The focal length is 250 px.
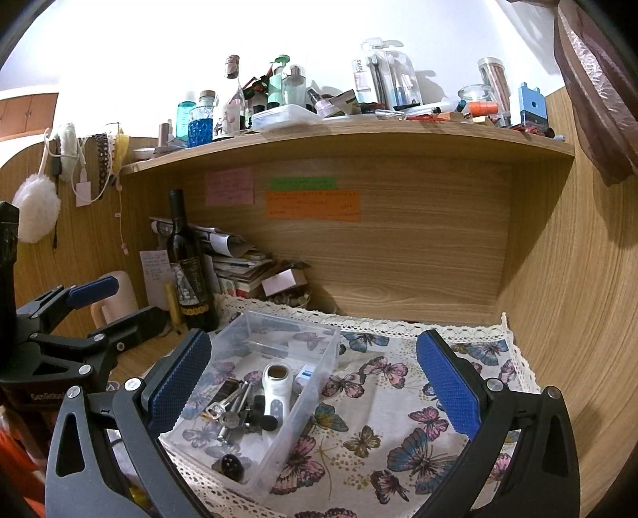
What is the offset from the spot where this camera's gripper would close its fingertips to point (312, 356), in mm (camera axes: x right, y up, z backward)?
(-1, -116, -260)

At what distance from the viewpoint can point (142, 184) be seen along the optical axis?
450 millimetres

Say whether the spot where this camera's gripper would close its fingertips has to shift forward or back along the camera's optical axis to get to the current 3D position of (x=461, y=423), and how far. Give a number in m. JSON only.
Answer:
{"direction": "back", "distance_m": 0.069}

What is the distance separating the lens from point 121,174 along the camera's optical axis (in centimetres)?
37.1

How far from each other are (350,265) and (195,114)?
421 mm

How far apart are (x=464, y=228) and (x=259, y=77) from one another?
49.8 centimetres

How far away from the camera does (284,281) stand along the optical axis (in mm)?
486

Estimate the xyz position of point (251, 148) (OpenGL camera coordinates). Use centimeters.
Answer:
(-8.3, 15.8, -30.3)

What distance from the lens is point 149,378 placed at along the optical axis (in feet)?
0.22

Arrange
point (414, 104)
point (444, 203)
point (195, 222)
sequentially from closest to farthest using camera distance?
point (414, 104) < point (444, 203) < point (195, 222)

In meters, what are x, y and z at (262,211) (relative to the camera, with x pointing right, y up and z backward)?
(-0.112, 0.118, -0.538)

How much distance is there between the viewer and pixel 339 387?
1.046 feet

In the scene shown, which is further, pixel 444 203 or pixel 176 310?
pixel 176 310

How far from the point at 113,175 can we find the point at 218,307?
1.195 ft

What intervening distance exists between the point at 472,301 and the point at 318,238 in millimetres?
360

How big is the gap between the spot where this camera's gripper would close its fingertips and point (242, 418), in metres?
0.21

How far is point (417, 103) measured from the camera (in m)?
0.34

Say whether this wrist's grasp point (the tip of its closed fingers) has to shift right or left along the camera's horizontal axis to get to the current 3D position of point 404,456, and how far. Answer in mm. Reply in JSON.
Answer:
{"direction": "right", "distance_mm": 102}

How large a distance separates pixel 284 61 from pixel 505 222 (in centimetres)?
54.2

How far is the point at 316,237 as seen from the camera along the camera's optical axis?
0.52 meters

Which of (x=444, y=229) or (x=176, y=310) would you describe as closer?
(x=444, y=229)

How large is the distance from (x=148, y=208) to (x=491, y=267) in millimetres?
766

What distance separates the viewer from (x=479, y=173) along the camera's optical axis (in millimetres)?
365

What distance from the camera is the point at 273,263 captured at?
55.0cm

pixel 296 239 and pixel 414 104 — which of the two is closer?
pixel 414 104

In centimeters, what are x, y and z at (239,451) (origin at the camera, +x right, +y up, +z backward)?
(-8.3, -21.4, -21.3)

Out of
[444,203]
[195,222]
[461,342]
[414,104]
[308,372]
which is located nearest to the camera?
[308,372]
